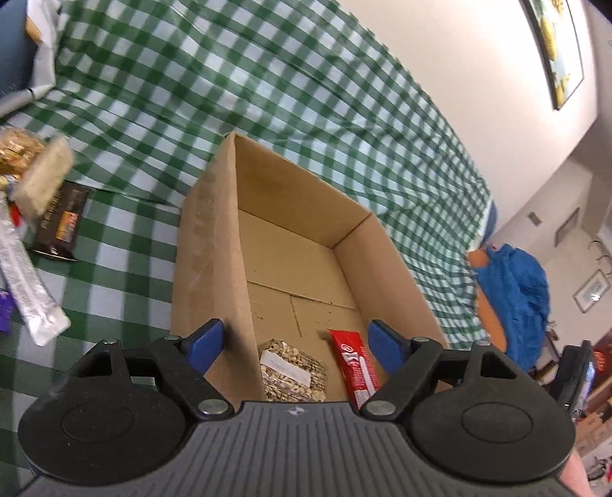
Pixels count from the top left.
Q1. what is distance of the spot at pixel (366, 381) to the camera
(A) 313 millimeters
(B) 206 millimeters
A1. A

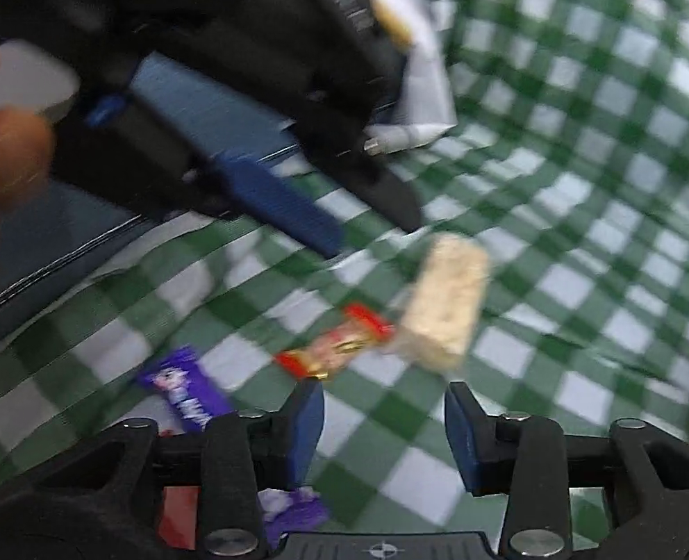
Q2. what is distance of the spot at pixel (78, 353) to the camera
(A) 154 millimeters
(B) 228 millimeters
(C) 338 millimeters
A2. B

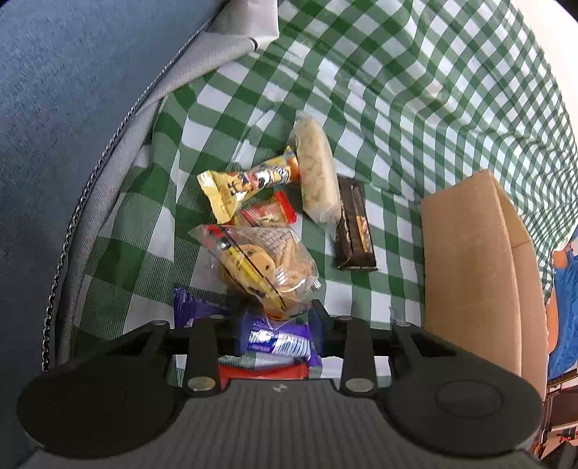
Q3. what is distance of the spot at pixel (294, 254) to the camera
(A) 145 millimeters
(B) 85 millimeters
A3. A

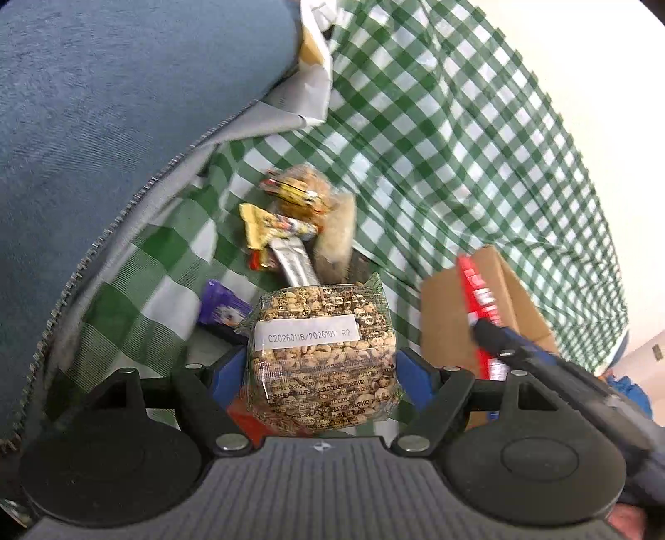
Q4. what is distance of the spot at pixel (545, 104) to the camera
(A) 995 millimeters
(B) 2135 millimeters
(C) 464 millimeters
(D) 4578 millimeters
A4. C

